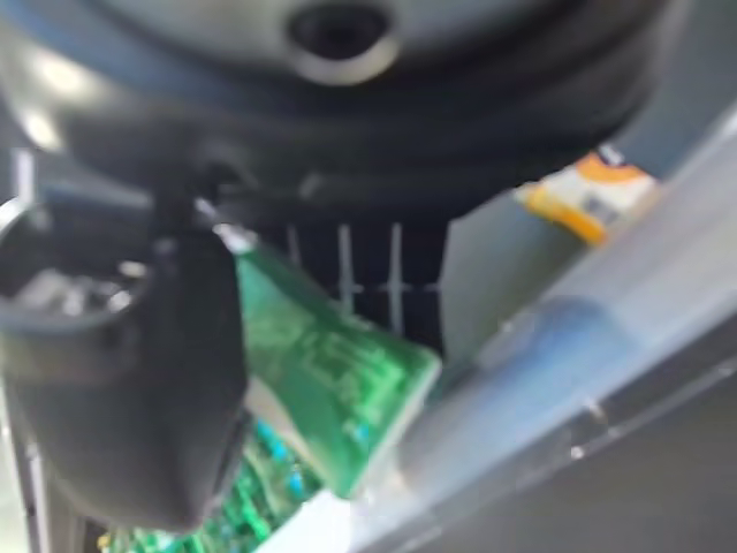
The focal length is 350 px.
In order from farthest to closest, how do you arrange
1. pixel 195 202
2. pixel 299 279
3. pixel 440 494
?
pixel 440 494, pixel 299 279, pixel 195 202

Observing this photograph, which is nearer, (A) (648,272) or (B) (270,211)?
(B) (270,211)

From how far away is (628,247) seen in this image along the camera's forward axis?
4.13 inches

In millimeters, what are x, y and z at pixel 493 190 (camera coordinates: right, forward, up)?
(23, 63, 18)

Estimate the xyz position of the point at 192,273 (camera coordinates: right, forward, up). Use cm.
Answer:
(-2.5, 5.0, 0.2)

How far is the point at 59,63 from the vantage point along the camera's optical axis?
41 millimetres

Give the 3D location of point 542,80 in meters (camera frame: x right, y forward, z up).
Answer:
(0.024, 0.048, 0.029)

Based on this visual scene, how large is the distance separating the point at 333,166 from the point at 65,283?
0.138 ft

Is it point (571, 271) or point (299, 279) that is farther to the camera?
point (571, 271)

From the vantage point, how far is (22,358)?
4.4 cm

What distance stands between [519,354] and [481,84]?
9.0cm

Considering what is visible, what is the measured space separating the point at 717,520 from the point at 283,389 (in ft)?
0.347

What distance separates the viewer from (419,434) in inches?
5.44

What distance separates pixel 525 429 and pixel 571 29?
0.099m

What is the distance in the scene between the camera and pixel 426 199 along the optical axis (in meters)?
0.063

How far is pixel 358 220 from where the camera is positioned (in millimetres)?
69

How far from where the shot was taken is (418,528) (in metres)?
0.127

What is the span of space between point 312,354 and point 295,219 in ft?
0.088

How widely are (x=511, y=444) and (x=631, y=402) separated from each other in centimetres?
3.5

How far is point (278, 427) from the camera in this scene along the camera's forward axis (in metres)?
0.071

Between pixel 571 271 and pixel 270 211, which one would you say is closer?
pixel 270 211

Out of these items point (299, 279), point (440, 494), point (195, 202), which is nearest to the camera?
point (195, 202)

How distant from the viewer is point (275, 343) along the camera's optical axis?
72mm
